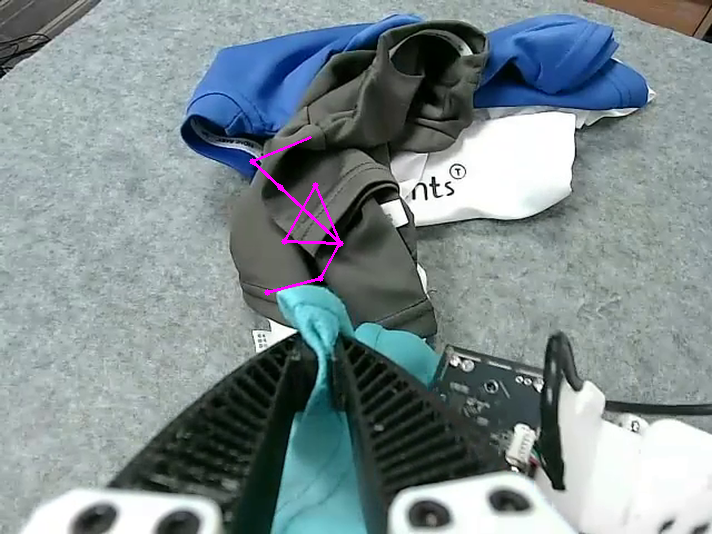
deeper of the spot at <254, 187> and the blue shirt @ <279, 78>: The blue shirt @ <279, 78>
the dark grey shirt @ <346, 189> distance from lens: 0.281 m
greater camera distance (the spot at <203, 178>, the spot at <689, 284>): The spot at <203, 178>
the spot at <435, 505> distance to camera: 0.074 m
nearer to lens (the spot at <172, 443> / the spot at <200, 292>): The spot at <172, 443>
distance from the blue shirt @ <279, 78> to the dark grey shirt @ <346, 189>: 0.138 m
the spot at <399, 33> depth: 0.319 m
